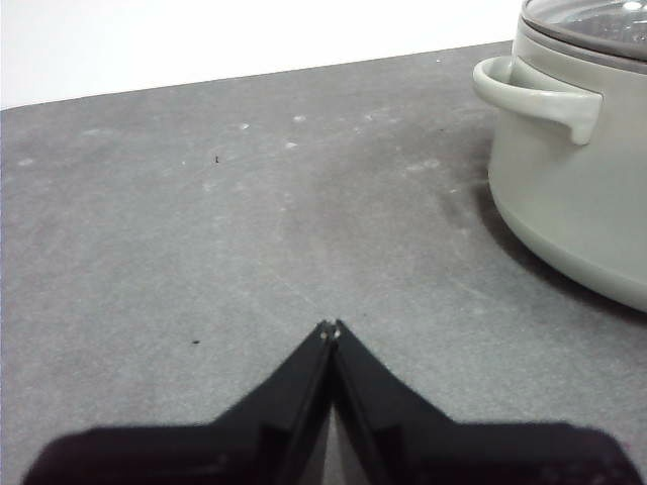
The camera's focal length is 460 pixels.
The distance from the spot at (361,456) to the pot at (576,172) is 7.8 in.
The pot at (576,172) has a depth from the camera of 9.0 in.
The vector from the spot at (418,344) to the spot at (515,184) has a length of 4.4 in.
